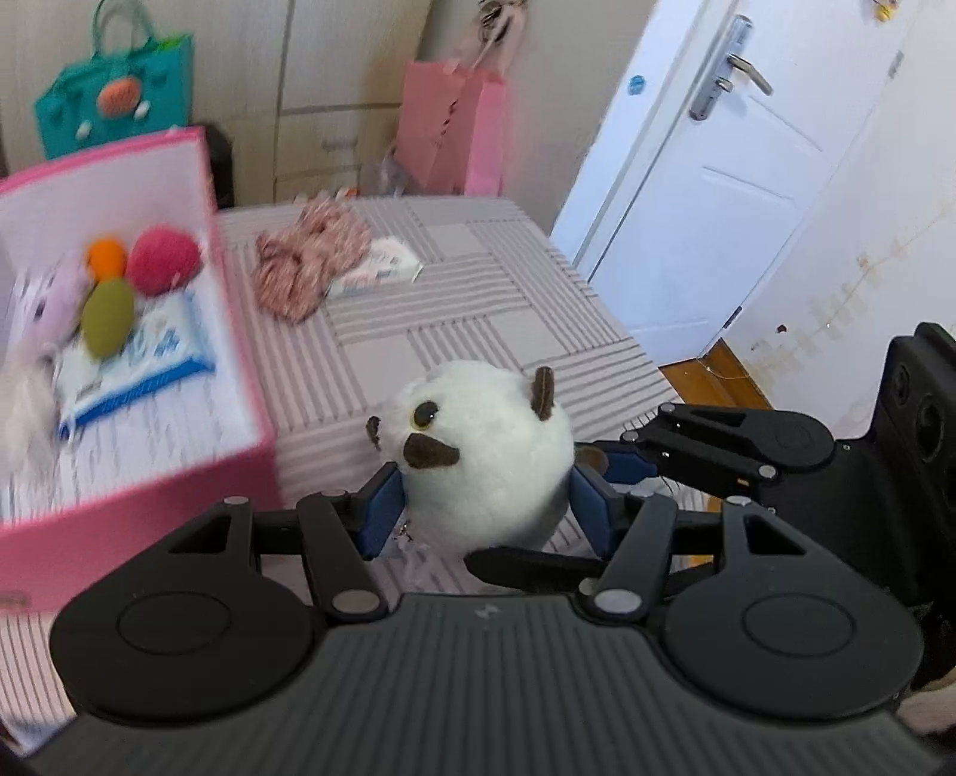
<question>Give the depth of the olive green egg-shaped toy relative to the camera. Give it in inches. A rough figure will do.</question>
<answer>roughly 8 in</answer>
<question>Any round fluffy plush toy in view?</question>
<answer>yes</answer>
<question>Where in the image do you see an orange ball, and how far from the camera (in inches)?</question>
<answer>(107, 258), 10 in</answer>
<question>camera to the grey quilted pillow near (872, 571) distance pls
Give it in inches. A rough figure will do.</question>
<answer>not visible</answer>
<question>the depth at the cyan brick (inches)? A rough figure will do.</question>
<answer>no cyan brick in view</answer>
